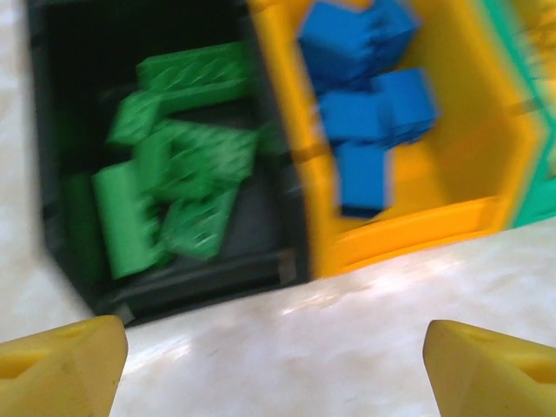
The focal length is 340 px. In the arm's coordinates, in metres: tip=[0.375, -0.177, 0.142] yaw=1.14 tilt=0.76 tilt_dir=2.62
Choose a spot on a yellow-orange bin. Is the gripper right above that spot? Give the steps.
Yellow-orange bin: at (417, 230)
Going straight down, the gripper lands at: (256, 325)
Gap right in the picture ≈ 0.088 m
Gap up in the picture ≈ 0.053 m
Picture right, in the arm's axes = (cos(yaw), sin(yaw)) = (cos(1.14), sin(1.14)) = (0.418, 0.909)
Picture up, in the arm's axes = (-sin(yaw), cos(yaw)) = (-0.909, 0.418)
Move = gap right · picture right + gap up · picture up = 0.088 · (0.418, 0.909) + 0.053 · (-0.909, 0.418) = (-0.011, 0.102) m
Goal = tip + move = (0.375, -0.177) + (-0.011, 0.102) = (0.364, -0.075) m
Distance to move = √((-0.011)² + 0.102²) = 0.103 m
Lined up (within 0.02 m)? 0.103 ≥ 0.02, so no
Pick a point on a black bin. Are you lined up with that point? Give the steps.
Black bin: at (69, 278)
Going straight down, the gripper lands at: (256, 325)
Gap right in the picture ≈ -0.087 m
Gap up in the picture ≈ 0.020 m
Picture right, in the arm's axes = (cos(yaw), sin(yaw)) = (cos(1.14), sin(1.14)) = (0.418, 0.909)
Picture up, in the arm's axes = (-sin(yaw), cos(yaw)) = (-0.909, 0.418)
Move = gap right · picture right + gap up · picture up = -0.087 · (0.418, 0.909) + 0.020 · (-0.909, 0.418) = (-0.055, -0.071) m
Goal = tip + move = (0.375, -0.177) + (-0.055, -0.071) = (0.320, -0.248) m
Distance to move = √((-0.055)² + (-0.071)²) = 0.090 m
Lined up (within 0.02 m)? 0.090 ≥ 0.02, so no
